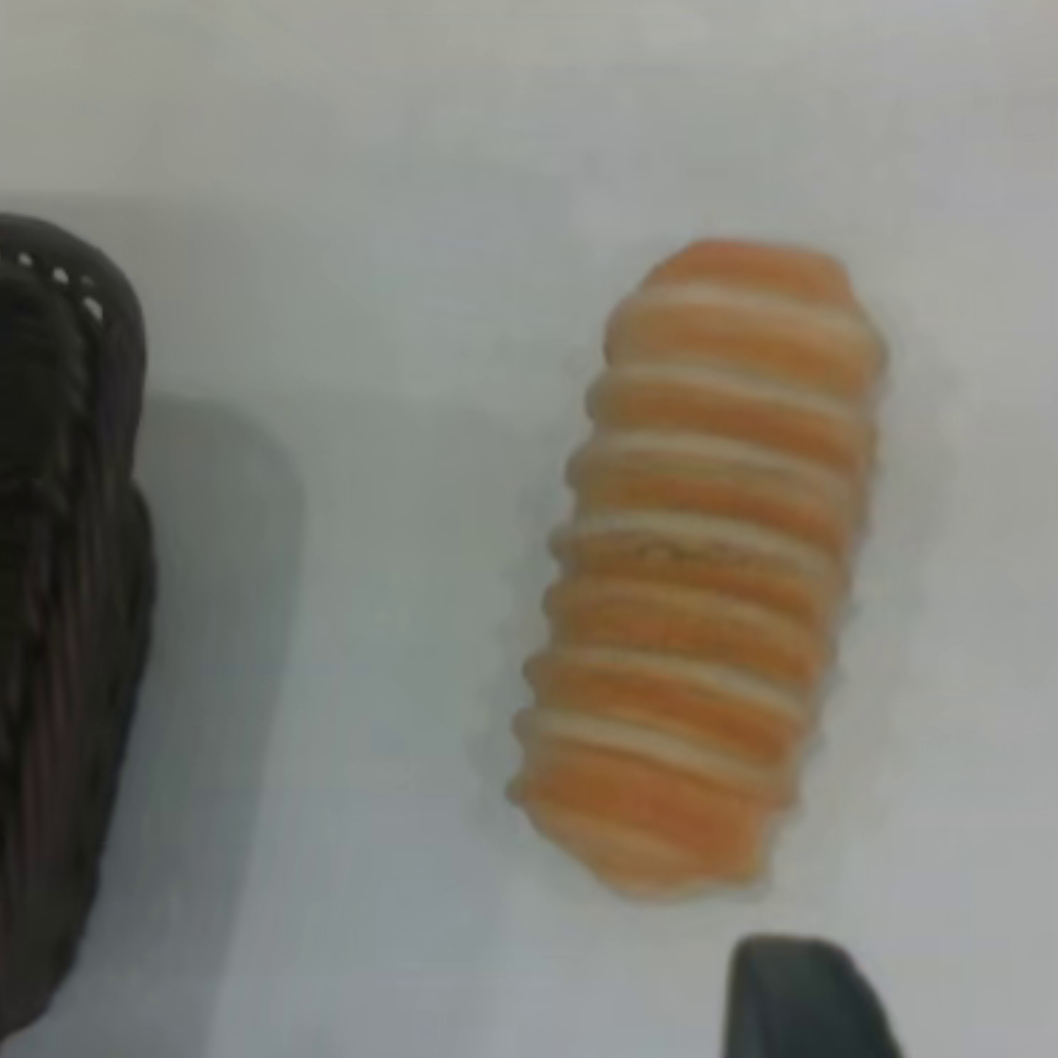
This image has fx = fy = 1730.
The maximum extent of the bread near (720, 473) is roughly 14.7cm.
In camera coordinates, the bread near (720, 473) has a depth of 36.2cm.
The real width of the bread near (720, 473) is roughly 6.1cm.
